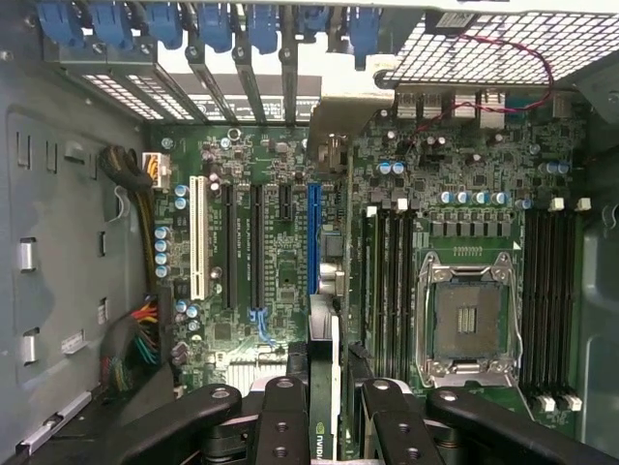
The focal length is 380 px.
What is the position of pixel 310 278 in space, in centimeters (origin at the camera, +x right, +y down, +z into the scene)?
(0.2, 3.0, 27.6)

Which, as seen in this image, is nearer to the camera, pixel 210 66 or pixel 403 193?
pixel 210 66

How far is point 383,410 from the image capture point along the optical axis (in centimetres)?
9.3

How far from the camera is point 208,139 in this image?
273 mm

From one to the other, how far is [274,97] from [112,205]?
0.116 m

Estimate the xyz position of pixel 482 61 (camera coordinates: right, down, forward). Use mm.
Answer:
(94, -95, 205)

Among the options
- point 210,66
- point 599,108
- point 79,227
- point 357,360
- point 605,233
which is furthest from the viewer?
point 605,233

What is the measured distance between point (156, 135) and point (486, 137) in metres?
0.241

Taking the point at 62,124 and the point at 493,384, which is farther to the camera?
the point at 493,384

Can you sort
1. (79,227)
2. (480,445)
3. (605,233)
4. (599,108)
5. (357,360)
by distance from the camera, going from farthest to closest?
(605,233)
(599,108)
(79,227)
(357,360)
(480,445)

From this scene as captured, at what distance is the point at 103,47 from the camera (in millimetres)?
160

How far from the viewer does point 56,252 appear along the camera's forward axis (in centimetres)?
17.5

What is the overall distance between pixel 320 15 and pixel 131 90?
109mm

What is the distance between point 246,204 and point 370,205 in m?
0.091

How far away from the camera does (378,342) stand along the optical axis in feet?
0.929

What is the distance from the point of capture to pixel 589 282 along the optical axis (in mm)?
286

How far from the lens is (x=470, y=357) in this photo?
11.27 inches

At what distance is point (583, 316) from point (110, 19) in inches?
13.87

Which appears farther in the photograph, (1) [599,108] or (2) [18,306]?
(1) [599,108]

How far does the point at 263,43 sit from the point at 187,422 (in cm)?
14.2

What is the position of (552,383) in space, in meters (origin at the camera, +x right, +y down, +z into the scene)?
(0.187, 0.112, 0.288)

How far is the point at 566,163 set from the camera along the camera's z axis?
28.5cm

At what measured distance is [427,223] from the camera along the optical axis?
28.2 centimetres
